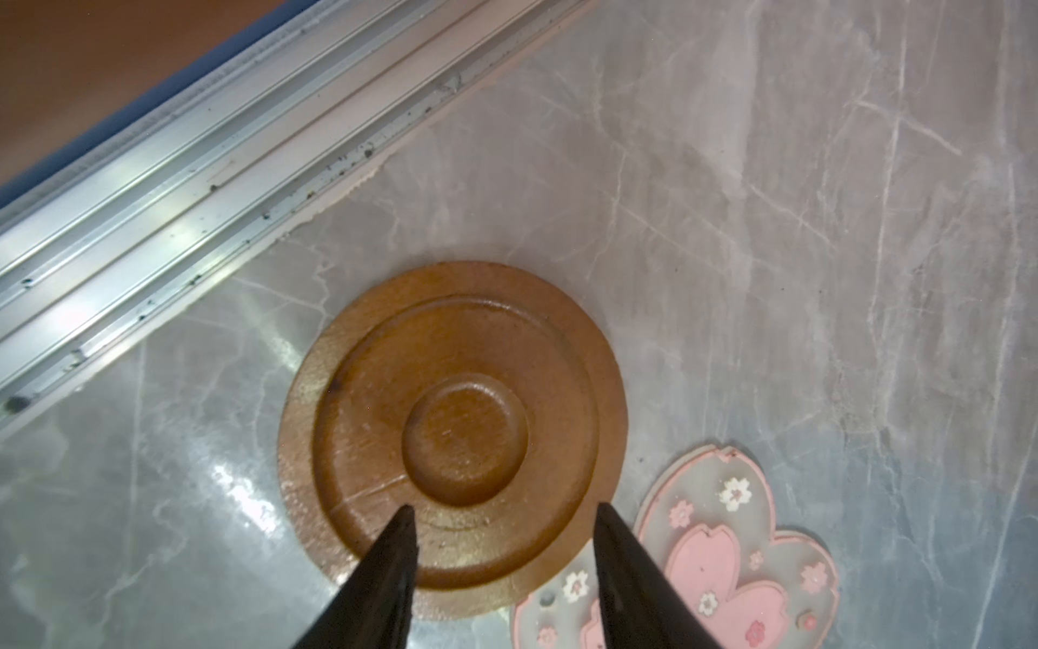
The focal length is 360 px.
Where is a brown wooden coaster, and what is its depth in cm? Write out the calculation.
Position in the image: (452, 433)
Endpoints: (299, 370), (606, 501)
Apparent size = sqrt((606 - 299)^2 + (501 - 370)^2) = 334 px
Physical size: about 10.7 cm
Distance = focal length * physical size / apparent size = 360 * 10.7 / 334 = 11.5 cm
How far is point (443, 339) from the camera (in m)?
0.11
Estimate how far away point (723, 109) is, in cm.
13.6
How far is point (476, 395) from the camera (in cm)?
11.9
